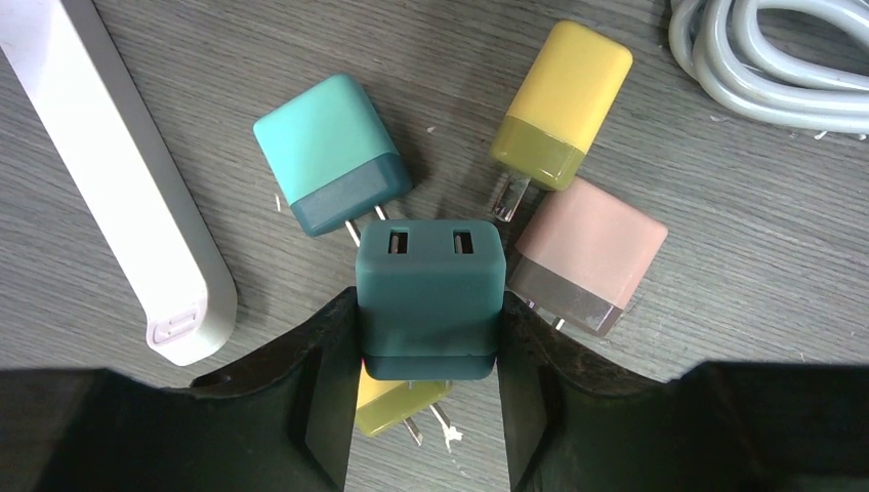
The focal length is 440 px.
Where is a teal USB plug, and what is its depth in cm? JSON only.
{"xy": [429, 261], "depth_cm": 11.7}
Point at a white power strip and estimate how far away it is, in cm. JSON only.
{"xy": [55, 41], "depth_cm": 16.1}
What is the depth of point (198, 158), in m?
0.182
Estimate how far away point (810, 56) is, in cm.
15.4
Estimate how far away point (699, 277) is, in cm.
17.1
